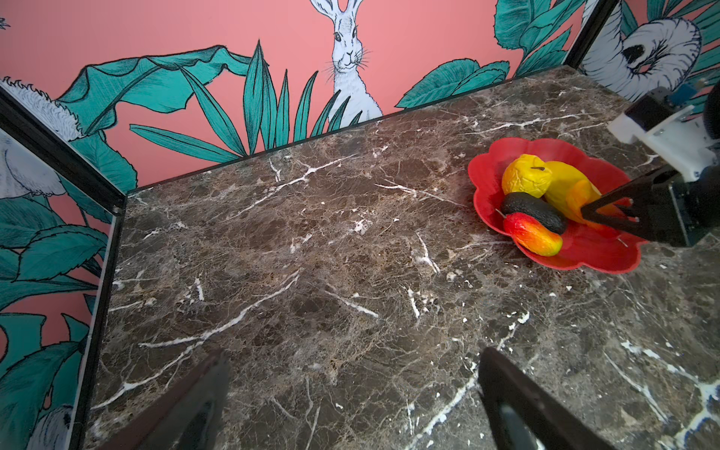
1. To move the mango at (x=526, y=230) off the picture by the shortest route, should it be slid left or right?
Right
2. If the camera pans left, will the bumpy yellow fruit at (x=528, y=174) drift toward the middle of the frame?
No
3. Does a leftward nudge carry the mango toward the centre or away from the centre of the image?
Toward the centre
